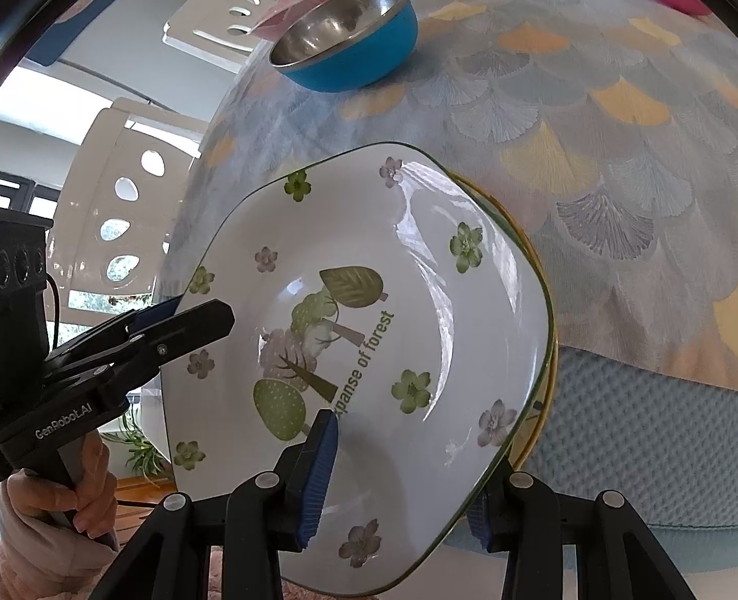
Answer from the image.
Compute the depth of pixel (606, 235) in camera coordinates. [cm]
11.5 cm or so.
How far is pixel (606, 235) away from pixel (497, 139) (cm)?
About 8.1 cm apart.
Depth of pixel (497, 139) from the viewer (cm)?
It's about 15.6 cm away.
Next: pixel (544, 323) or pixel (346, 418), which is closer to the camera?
Pixel (544, 323) is in front.
